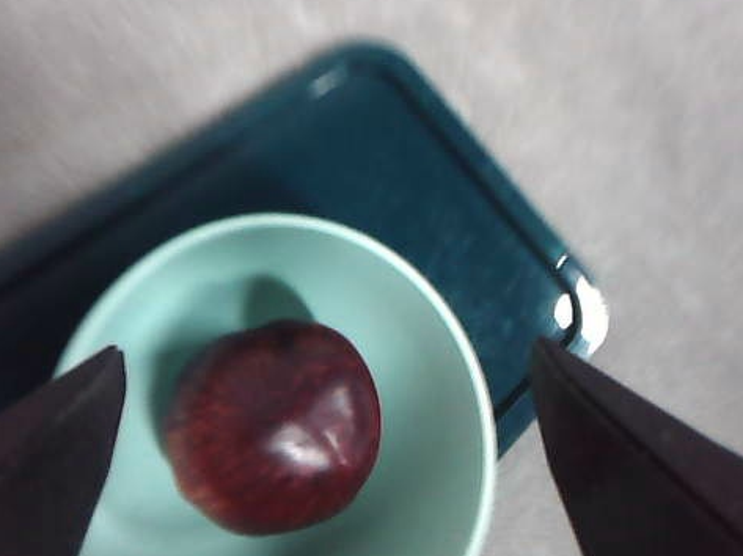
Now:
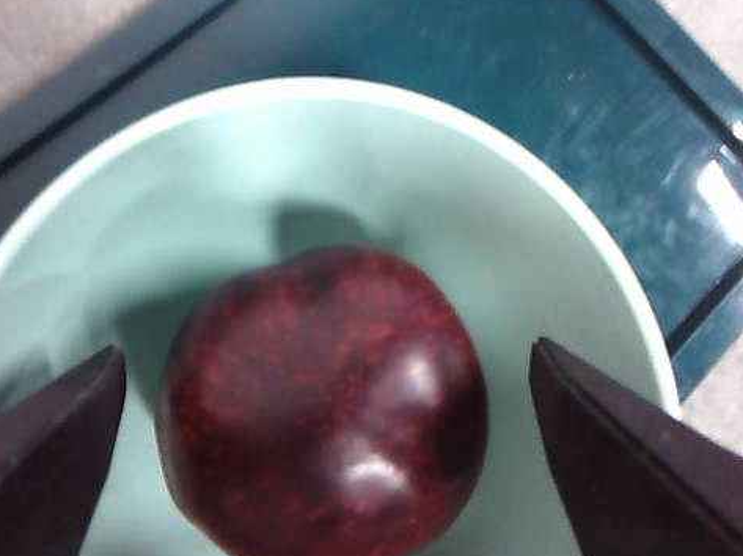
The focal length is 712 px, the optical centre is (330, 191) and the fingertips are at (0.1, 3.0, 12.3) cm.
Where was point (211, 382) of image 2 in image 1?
[218, 394]
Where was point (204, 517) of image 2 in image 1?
[208, 478]
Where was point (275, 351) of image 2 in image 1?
[259, 377]
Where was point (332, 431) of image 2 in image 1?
[290, 426]
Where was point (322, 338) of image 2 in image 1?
[286, 371]
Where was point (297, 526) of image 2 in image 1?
[266, 482]
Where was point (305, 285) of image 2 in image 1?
[276, 340]
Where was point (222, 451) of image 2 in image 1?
[223, 436]
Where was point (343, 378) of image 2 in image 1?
[298, 397]
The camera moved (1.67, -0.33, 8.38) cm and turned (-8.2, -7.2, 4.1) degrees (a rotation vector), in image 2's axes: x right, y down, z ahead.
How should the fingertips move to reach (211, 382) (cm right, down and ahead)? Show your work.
In image 1: (218, 394)
Lens distortion: small
Without the rotation = (218, 394) rotated by (8.2, 7.2, -4.1) degrees = (321, 290)
Shift in x = 321 − 211 = 110 px
Pixels from centre = 321 − 330 = -9 px
Depth = (focal length × move right − pixels from centre × move ahead) ÷ shift = (712 × 1.67 − (-9) × 8.38) ÷ 110 = (1189.04 − (-75.42)) ÷ 110 = 1264.46 ÷ 110 = 11.5 cm
Right of the camera = (x − centre x) × depth ÷ focal length = (211 − 330) × 11.5 ÷ 712 = -1.9 cm
Down from the camera = (y − centre y) × depth ÷ focal length = (382 − 191) × 11.5 ÷ 712 = 3.1 cm
Offset = (right, down, depth) − fingertips = (-1.9, 3.1, 11.5) − (0.1, 3.0, 12.3) = (-2.0, 0.1, -0.8) cm
Between the fingers? maybe
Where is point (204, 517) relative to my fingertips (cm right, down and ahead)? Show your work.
In image 1: (208, 478)
Lens distortion: small
Without the rotation = (208, 478) rotated by (8.2, 7.2, -4.1) degrees = (318, 367)
Shift in y = 367 − 517 = -150 px
Pixels from centre = 367 − 191 = 176 px
Depth = (focal length × move down − pixels from centre × move ahead) ÷ shift = (712 × (-0.33) − 176 × 8.38) ÷ (-150) = (-234.96 − 1474.88) ÷ (-150) = -1709.84 ÷ (-150) = 11.4 cm
Right of the camera = (x − centre x) × depth ÷ focal length = (204 − 330) × 11.4 ÷ 712 = -2.0 cm
Down from the camera = (y − centre y) × depth ÷ focal length = (517 − 191) × 11.4 ÷ 712 = 5.2 cm
Offset = (right, down, depth) − fingertips = (-2.0, 5.2, 11.4) − (0.1, 3.0, 12.3) = (-2.1, 2.2, -0.9) cm
Between the fingers? maybe
